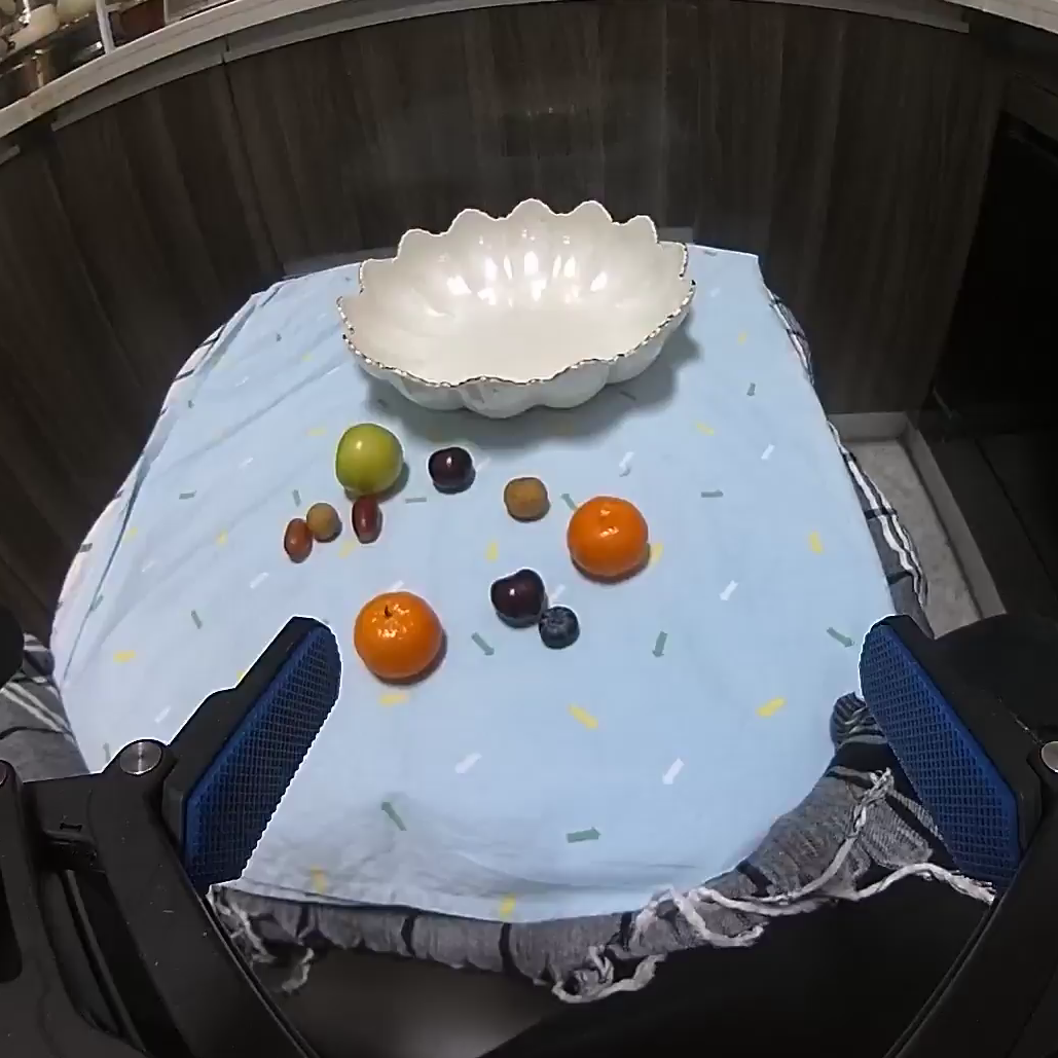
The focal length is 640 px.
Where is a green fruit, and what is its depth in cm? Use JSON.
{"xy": [370, 454], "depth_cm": 39.5}
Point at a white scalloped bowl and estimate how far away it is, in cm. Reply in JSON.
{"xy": [536, 305], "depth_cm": 58.1}
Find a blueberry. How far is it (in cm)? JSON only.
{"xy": [558, 626], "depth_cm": 32.3}
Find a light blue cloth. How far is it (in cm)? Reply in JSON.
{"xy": [530, 783], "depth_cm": 26.8}
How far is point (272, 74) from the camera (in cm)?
62.3
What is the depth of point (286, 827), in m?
0.243
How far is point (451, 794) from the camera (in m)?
0.263
